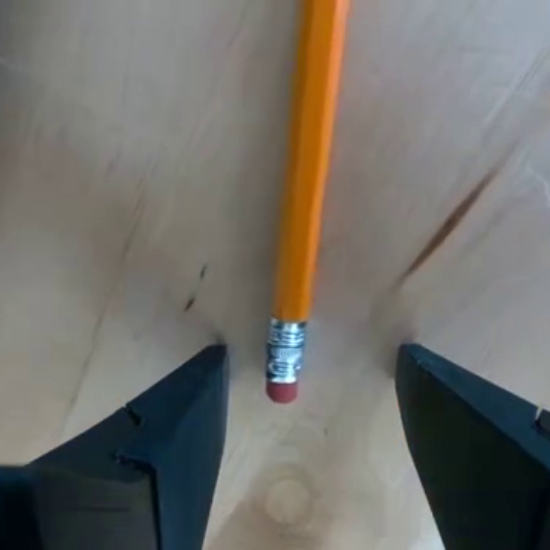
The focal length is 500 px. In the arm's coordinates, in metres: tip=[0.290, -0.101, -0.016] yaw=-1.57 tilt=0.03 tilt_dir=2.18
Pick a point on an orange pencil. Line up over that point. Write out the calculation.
Orange pencil: at (287, 344)
Going straight down, the gripper lands at: (299, 365)
Error right in the picture ~ -0.003 m
Error up in the picture ~ 0.009 m
Picture right, in the arm's axes = (cos(yaw), sin(yaw)) = (cos(-1.57), sin(-1.57)) = (0.001, -1.000)
Picture up, in the arm's axes = (-sin(yaw), cos(yaw)) = (1.000, 0.001)
Move = error right * picture right + error up * picture up = -0.003 * (0.001, -1.000) + 0.009 * (1.000, 0.001) = (0.009, 0.003) m
Goal = tip + move = (0.290, -0.101) + (0.009, 0.003) = (0.299, -0.098) m
Length of the move = sqrt(0.009**2 + 0.003**2) = 0.009 m
Already lined up (within 0.02 m)? 0.009 < 0.02, so yes
